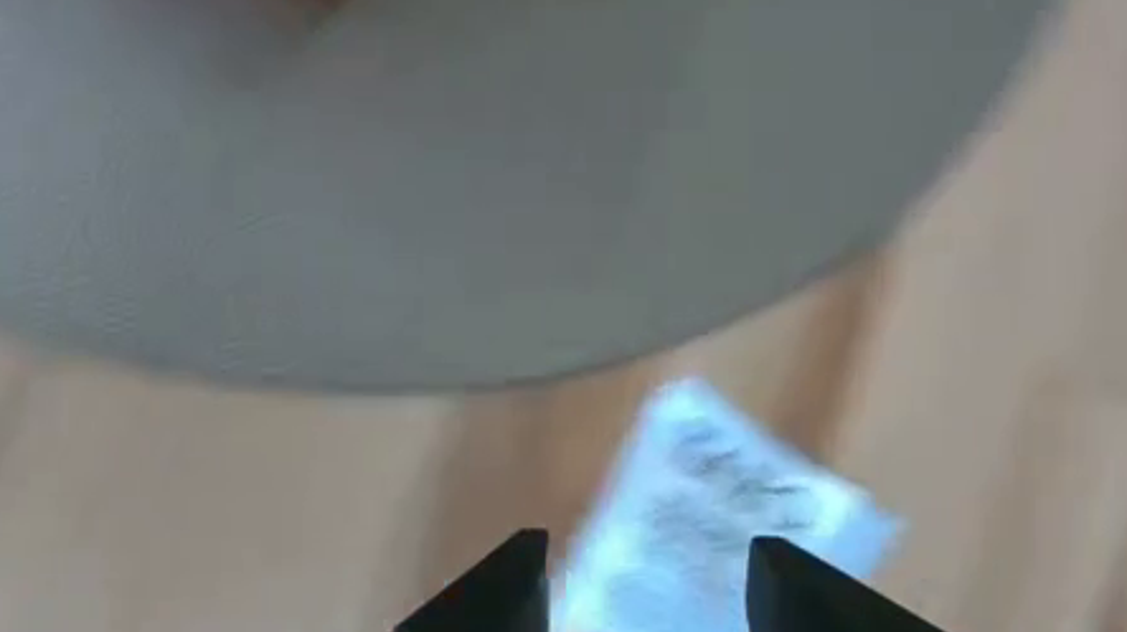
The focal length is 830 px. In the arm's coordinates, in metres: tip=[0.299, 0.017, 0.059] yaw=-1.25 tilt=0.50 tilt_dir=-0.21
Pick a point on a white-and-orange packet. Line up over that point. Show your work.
White-and-orange packet: at (691, 567)
Going straight down, the gripper lands at: (568, 552)
Offset right in the image: about 0.026 m
Offset up in the image: about -0.003 m
Image right, in the arm's axes = (cos(yaw), sin(yaw)) = (cos(-1.25), sin(-1.25)) = (0.315, -0.949)
Image up, in the arm's axes = (-sin(yaw), cos(yaw)) = (0.949, 0.315)
Move = offset right * image right + offset up * image up = 0.026 * (0.315, -0.949) + (-0.003) * (0.949, 0.315) = (0.005, -0.026) m
Goal = tip + move = (0.299, 0.017) + (0.005, -0.026) = (0.304, -0.009) m
Distance to move = sqrt(0.005^2 + (-0.026)^2) = 0.026 m
Lined up to begin with (within 0.02 m)? 0.026 >= 0.02, so no
